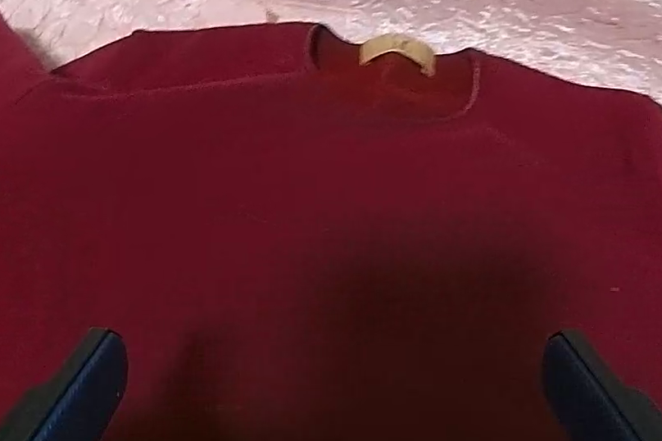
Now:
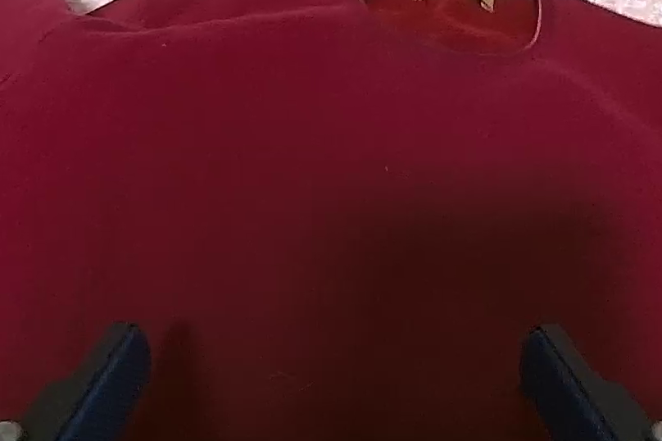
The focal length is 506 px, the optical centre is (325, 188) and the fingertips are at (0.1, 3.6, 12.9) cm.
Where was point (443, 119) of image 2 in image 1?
[384, 184]
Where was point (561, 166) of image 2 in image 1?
[489, 224]
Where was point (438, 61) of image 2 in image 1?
[380, 125]
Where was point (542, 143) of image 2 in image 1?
[473, 203]
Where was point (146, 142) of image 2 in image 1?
[120, 201]
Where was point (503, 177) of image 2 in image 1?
[437, 234]
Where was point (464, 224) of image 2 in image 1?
[403, 275]
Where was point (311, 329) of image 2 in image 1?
[271, 366]
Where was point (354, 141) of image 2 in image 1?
[306, 204]
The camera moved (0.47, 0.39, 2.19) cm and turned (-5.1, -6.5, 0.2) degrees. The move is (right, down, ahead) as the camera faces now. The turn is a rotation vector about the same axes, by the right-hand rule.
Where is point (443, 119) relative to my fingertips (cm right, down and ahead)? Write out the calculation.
Same point in image 1: (384, 184)
Lens distortion: too large to triangulate
Depth by eye: about 16.9 cm
Right of the camera = (x - centre x) * depth / focal length = (443 - 325) * 16.9 / 506 = 3.9 cm
Down from the camera = (y - centre y) * depth / focal length = (119 - 188) * 16.9 / 506 = -2.3 cm
Offset = (right, down, depth) - fingertips = (3.9, -2.3, 16.9) - (0.1, 3.6, 12.9) = (3.8, -5.9, 4.0) cm
Between the fingers? no
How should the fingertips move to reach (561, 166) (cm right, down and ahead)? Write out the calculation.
Same point in image 1: (489, 224)
Lens distortion: too large to triangulate
Depth by eye: about 15.4 cm
Right of the camera: about 7.8 cm
Down from the camera: about -0.7 cm
Offset = (right, down, depth) - fingertips = (7.8, -0.7, 15.4) - (0.1, 3.6, 12.9) = (7.7, -4.3, 2.5) cm
Between the fingers? no
